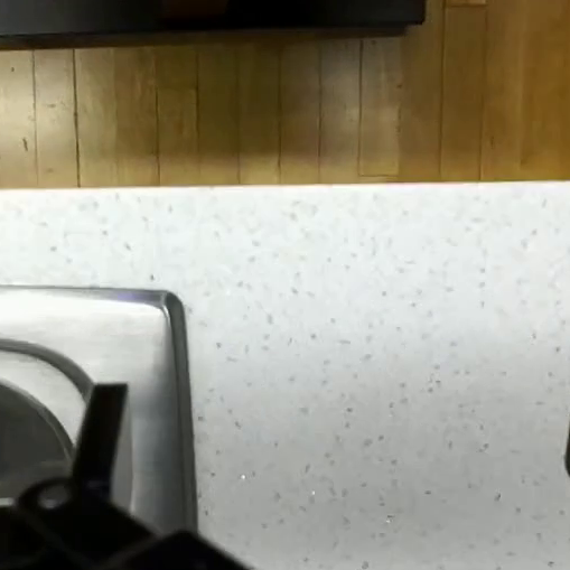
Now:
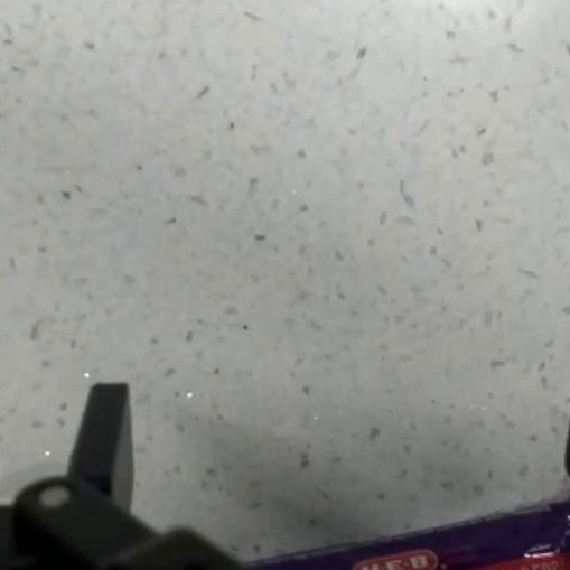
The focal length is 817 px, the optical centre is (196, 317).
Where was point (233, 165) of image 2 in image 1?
[525, 530]
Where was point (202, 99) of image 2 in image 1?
[498, 501]
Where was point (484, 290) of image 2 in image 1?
out of view
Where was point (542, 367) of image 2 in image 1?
out of view
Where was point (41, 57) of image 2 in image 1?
[404, 507]
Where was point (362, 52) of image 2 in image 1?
out of view
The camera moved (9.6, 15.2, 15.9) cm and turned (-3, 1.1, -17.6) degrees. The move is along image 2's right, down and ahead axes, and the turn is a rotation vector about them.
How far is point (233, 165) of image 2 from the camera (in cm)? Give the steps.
In image 1: (525, 530)
Lens distortion: small
Corrected for the turn = (525, 530) rotated by (3, -1.1, 17.6) degrees = (431, 569)
Parallax in y = 569 - 165 = 404 px
Pixels from centre = 569 - 317 = 252 px
Depth = (focal length * move down - pixels from centre * move ahead) / parallax = (817 * 15.2 - 252 * 15.9) / 404 = (12418.4 - 4006.8) / 404 = 8411.6 / 404 = 20.8 cm
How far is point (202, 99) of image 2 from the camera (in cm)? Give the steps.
In image 1: (498, 501)
Lens distortion: small
Corrected for the turn = (498, 501) rotated by (3, -1.1, 17.6) degrees = (415, 535)
Parallax in y = 535 - 99 = 436 px
Pixels from centre = 535 - 317 = 218 px
Depth = (focal length * move down - pixels from centre * move ahead) / parallax = (817 * 15.2 - 218 * 15.9) / 436 = (12418.4 - 3466.2) / 436 = 8952.2 / 436 = 20.5 cm
